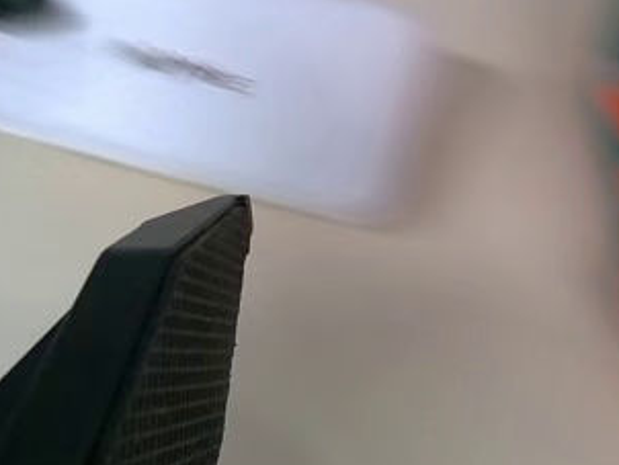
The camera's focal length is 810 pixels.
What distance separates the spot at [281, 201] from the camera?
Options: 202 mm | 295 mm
295 mm

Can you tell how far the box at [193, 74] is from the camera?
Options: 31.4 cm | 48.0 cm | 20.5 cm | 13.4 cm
31.4 cm

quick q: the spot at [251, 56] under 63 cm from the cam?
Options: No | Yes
Yes

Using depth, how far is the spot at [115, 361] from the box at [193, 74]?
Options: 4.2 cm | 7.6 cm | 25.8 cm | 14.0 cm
25.8 cm

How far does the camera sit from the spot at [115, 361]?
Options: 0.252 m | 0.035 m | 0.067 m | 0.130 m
0.067 m

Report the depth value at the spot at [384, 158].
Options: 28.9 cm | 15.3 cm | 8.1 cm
28.9 cm

